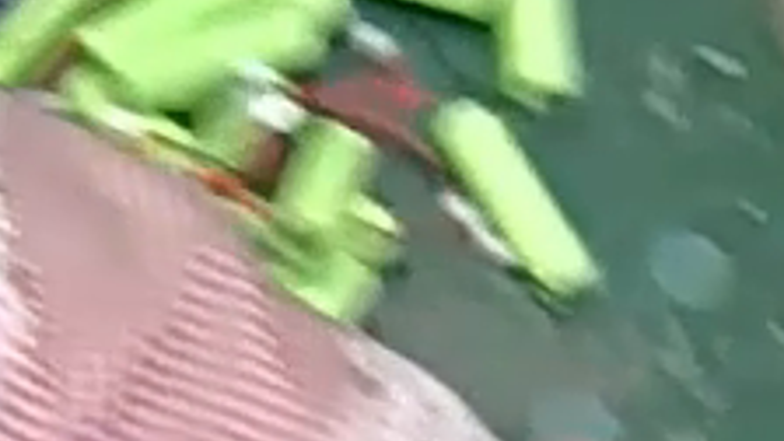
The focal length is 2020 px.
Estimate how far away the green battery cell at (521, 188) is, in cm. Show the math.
Edge pixels: (444, 102), (576, 300)
Actual size ≈ 5.7 cm
Apparent size = √((576 − 444)² + (300 − 102)²) = 238 px
Distance = focal length × actual size / apparent size = 2020 × 5.7 / 238 = 48.4 cm
